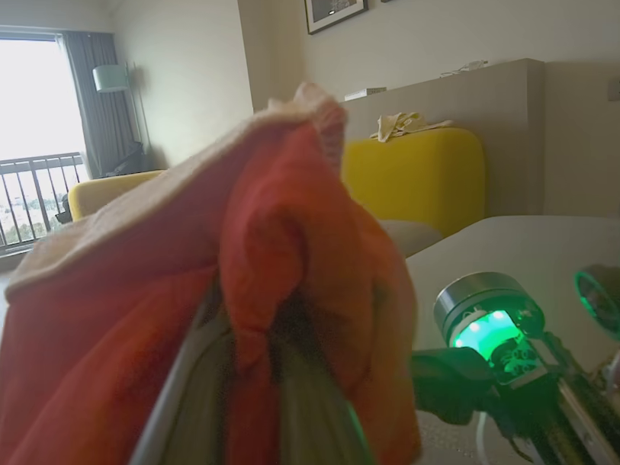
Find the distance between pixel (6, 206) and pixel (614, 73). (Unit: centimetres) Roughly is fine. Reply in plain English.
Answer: A string stretched from pixel (6, 206) to pixel (614, 73) would measure 387 centimetres.
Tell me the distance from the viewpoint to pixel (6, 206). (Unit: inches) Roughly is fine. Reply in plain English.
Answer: The z-distance from the camera to pixel (6, 206) is 111 inches.
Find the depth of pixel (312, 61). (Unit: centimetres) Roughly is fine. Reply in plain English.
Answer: Seen from the camera, pixel (312, 61) lies at a depth of 215 centimetres.
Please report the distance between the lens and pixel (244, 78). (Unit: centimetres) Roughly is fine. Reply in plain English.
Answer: The depth of pixel (244, 78) is 224 centimetres.
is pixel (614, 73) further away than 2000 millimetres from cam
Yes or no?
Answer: No.
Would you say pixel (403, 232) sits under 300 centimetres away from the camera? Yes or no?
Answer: Yes.
